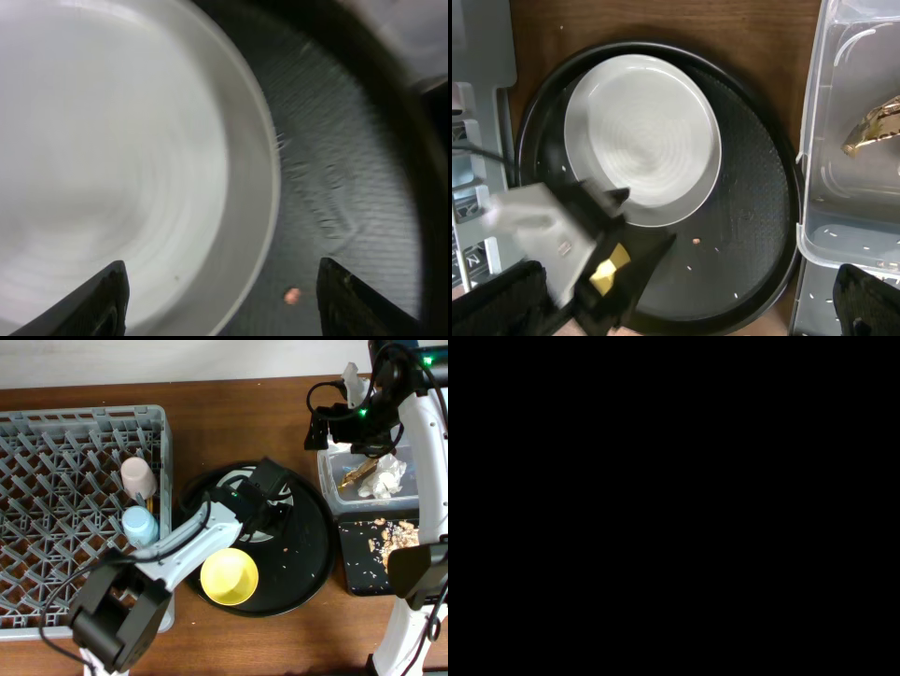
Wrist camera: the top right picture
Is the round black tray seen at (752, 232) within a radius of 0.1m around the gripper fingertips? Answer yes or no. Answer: no
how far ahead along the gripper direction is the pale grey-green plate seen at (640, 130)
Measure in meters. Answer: 0.257m
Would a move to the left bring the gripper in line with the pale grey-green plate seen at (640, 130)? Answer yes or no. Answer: yes
